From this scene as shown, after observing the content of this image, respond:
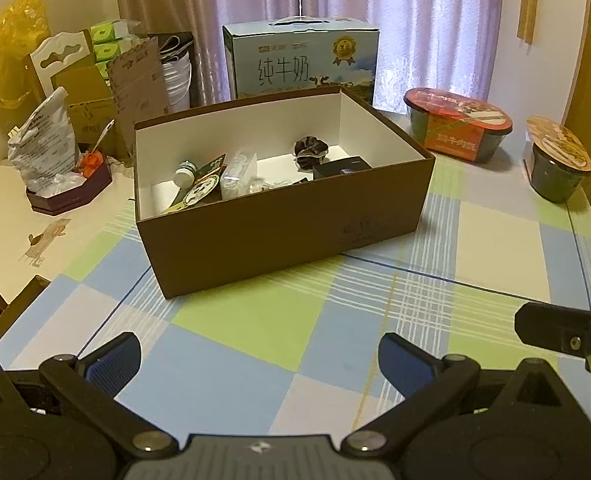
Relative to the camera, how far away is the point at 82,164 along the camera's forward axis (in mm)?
1042

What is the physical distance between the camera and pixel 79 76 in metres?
0.997

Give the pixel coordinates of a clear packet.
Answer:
(238,176)

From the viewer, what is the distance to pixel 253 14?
56.58 inches

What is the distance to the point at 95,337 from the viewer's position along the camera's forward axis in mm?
352

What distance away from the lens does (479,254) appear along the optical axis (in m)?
0.456

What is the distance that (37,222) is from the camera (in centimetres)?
93.6

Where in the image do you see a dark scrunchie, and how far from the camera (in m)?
(310, 150), 0.566 m

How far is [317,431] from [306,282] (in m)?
0.179

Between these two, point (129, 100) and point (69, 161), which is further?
point (129, 100)

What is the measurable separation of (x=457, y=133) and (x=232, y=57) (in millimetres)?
410

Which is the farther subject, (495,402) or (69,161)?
(69,161)

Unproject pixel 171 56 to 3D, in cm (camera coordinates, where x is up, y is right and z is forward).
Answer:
(79.9, -51.6, 137.6)

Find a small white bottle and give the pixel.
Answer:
(185,172)

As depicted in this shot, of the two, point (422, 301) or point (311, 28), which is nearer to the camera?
point (422, 301)

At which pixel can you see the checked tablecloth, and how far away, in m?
(301, 328), 0.376 m

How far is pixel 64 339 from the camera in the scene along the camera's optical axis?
34.5cm

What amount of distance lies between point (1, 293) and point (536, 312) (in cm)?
105.4

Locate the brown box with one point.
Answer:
(292, 225)

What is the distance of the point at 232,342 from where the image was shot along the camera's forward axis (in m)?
0.360

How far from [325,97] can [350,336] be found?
1.281ft

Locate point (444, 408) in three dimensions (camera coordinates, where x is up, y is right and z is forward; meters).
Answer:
(-0.038, 0.035, 0.073)

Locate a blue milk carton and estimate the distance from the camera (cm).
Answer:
(300, 62), 59.5 cm
